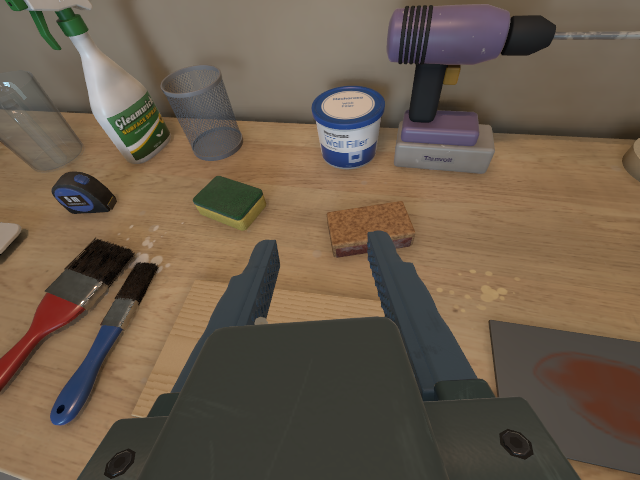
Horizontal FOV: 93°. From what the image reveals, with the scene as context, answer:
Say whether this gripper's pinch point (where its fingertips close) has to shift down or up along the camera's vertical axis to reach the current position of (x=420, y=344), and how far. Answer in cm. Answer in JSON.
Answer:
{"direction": "down", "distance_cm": 2.4}

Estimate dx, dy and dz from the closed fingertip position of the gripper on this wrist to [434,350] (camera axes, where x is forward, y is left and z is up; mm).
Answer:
(-86, -29, -25)

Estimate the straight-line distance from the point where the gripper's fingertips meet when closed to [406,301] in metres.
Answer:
0.073

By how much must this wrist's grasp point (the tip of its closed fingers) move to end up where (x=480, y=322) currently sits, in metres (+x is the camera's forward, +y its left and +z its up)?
(0.179, -0.181, -0.089)

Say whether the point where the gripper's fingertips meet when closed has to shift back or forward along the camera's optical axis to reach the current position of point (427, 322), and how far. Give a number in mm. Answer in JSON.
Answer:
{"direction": "back", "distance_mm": 75}

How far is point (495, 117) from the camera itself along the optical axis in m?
0.543

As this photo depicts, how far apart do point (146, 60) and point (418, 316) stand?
29.18 inches

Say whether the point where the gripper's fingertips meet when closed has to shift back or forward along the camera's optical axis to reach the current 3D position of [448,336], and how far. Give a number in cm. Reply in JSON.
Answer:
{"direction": "back", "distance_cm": 8.1}

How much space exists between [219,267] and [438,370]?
0.389 m

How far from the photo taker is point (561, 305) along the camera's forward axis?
0.351 meters

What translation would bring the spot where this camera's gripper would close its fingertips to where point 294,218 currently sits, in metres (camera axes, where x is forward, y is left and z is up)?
(0.301, 0.041, 0.038)

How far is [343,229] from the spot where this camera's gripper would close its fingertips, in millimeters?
243

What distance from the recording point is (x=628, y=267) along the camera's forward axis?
0.371 metres

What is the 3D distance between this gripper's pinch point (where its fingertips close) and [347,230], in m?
0.242

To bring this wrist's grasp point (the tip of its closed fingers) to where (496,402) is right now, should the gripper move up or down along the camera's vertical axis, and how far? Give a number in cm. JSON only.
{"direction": "down", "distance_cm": 2.5}

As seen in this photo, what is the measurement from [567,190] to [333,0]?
0.451 metres

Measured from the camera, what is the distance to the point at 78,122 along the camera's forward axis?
0.714 meters

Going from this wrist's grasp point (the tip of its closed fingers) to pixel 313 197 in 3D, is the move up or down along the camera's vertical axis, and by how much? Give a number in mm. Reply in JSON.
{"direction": "up", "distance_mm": 74}

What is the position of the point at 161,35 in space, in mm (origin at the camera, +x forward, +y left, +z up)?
(561, 291, 376)

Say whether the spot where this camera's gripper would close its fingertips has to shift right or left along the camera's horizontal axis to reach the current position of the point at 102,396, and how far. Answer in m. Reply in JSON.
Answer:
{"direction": "left", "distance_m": 0.241}
